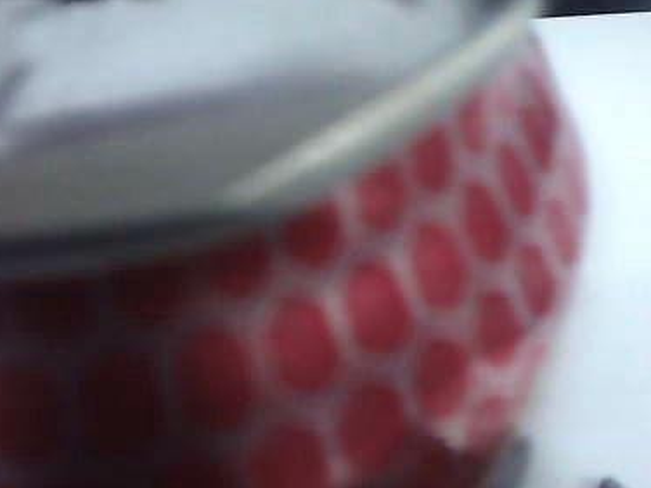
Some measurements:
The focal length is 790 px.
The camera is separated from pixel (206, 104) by 21.9 cm.
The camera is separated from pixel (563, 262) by 18.2 cm.
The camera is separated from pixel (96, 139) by 21.1 cm.
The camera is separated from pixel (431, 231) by 18.6 cm.
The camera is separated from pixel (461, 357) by 16.5 cm.
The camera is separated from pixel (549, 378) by 16.1 cm.
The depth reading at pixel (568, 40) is 24.5 cm.
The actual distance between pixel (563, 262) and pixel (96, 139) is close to 12.4 cm.
